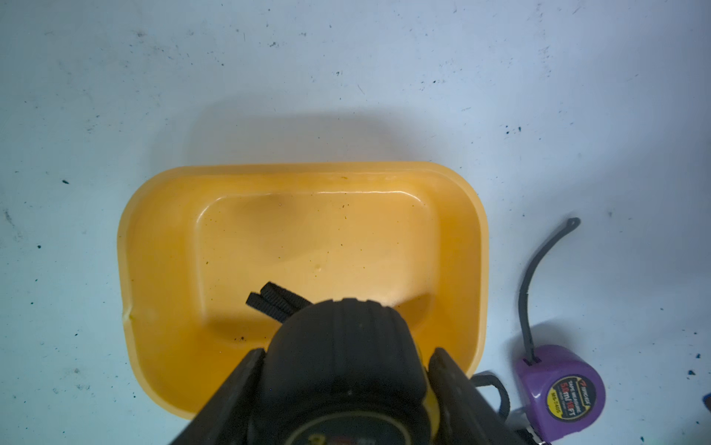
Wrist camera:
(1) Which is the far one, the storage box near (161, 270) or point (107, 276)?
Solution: Point (107, 276).
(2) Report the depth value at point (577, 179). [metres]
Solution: I'd say 0.238 metres.
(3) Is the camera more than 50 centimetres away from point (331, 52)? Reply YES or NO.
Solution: NO.
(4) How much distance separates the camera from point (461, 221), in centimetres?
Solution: About 18.9 centimetres.
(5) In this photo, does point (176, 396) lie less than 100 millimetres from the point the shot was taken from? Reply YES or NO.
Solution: NO.
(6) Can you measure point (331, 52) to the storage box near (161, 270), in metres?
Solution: That's roughly 0.215 metres.
